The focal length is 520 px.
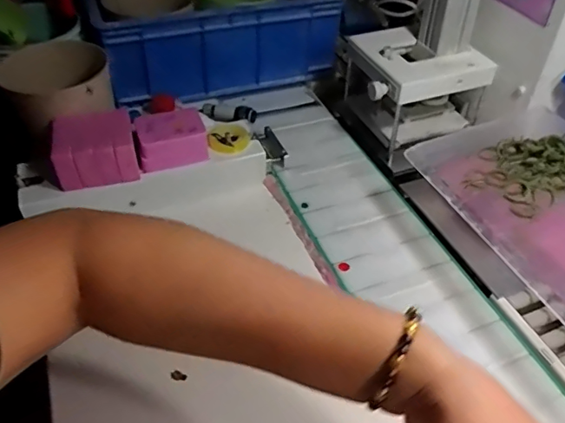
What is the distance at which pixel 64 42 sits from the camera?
57.4 centimetres

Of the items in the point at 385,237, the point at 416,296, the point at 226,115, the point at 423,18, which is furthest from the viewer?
the point at 226,115

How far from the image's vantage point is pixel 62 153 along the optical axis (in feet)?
1.627

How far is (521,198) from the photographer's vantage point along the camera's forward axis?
0.428 meters

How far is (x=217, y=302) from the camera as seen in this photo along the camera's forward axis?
26.5cm

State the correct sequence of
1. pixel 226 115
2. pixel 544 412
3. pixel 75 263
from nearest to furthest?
1. pixel 75 263
2. pixel 544 412
3. pixel 226 115

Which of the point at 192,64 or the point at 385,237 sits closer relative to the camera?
the point at 385,237

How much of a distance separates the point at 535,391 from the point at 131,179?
411 millimetres

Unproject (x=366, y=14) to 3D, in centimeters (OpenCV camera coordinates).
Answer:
(14.5, -34.0, 88.7)

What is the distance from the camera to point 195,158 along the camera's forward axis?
54.5cm

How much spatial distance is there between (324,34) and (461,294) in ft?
1.364

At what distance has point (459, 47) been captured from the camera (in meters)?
0.602

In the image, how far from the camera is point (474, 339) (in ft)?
1.447

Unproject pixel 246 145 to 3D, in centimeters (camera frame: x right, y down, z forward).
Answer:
(-4.0, -7.4, 57.7)

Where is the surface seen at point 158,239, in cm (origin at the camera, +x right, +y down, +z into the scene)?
(-6.6, 1.5, 27.5)

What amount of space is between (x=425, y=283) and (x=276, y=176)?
0.209 metres

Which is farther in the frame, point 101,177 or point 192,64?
point 192,64

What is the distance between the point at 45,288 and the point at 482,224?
0.326 meters

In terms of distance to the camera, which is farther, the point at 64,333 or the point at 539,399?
the point at 539,399

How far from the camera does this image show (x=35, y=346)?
26.4 centimetres

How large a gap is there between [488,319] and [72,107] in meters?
0.446

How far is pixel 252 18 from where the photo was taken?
65.5 cm

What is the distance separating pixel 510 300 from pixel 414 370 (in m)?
0.285
